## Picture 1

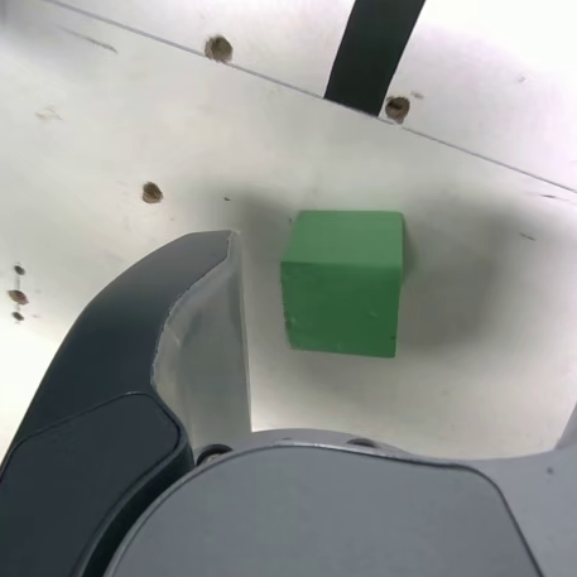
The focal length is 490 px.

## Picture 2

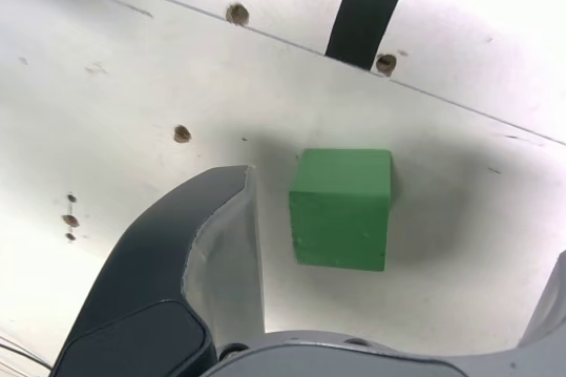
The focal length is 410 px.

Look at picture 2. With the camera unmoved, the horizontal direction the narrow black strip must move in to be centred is left.
